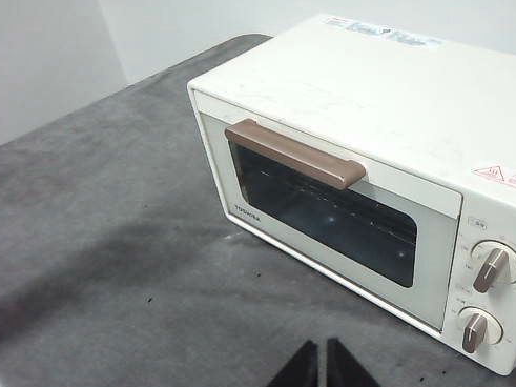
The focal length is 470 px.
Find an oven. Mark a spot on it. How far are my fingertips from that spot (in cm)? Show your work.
Where the fingertips would meet: pixel (323, 355), depth: about 12.3 cm
Oven: pixel (416, 169), depth: about 33.2 cm
Ahead = object depth - fingertip depth = 33.2 - 12.3 = 20.9 cm
Right of the fingertips: about 6.7 cm
Down from the fingertips: about -8.0 cm
Straight-line distance = sqrt(ahead^2 + right^2 + down^2) = sqrt(20.9^2 + 6.7^2 + (-8.0)^2) = 23.4 cm
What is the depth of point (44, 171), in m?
0.73
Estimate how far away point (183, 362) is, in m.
0.47
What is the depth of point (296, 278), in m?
0.54
